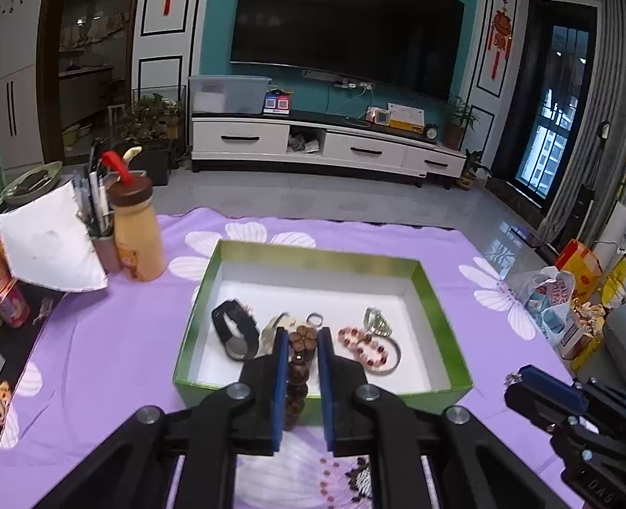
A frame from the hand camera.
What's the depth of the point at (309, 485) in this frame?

The point at (309, 485) sits about 20.6cm away.

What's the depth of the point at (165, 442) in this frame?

The point at (165, 442) sits about 6.1cm away.

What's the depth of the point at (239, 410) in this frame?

The point at (239, 410) sits about 7.2cm away.

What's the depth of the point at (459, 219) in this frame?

The point at (459, 219) sits about 187.5cm away.

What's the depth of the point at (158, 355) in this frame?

The point at (158, 355) sits about 28.8cm away.

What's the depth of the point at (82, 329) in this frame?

The point at (82, 329) sits about 27.9cm away.

